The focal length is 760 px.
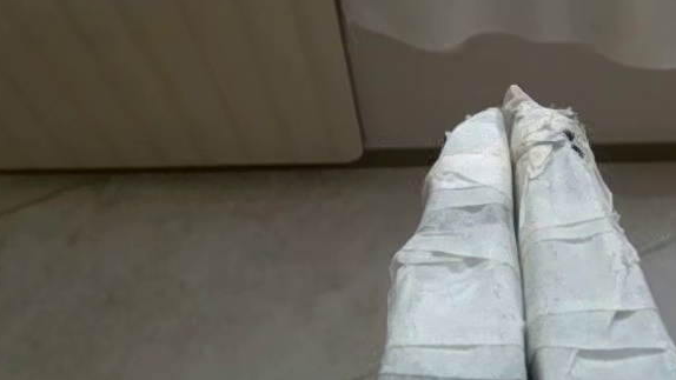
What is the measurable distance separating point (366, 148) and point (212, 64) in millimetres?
191

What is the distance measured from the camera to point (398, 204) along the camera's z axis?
79.5cm

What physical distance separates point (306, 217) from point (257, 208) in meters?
0.055

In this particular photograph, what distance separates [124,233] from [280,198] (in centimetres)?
16.6

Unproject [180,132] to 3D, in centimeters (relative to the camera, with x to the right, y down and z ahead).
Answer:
(-14.9, -5.6, 75.4)

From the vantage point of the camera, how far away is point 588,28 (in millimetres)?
578

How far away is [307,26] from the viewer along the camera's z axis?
0.608m

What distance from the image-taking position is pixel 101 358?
759 millimetres

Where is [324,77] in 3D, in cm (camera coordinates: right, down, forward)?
(-1.1, -9.8, 66.2)

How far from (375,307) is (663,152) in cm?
33.9

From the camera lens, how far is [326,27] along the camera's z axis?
0.605 metres

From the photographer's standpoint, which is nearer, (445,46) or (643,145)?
(445,46)

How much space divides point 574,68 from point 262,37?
270mm

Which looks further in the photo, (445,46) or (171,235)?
(171,235)

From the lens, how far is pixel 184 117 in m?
0.730

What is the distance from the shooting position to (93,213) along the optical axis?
2.777 ft

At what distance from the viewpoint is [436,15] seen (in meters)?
0.574

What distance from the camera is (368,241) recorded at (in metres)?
0.777

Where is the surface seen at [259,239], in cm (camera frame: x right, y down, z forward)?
(-7.8, 5.1, 79.9)

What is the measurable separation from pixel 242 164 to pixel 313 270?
15.3 cm

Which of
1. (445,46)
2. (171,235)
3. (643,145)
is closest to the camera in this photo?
(445,46)

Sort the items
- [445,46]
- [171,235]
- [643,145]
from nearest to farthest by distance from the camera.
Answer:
[445,46], [643,145], [171,235]
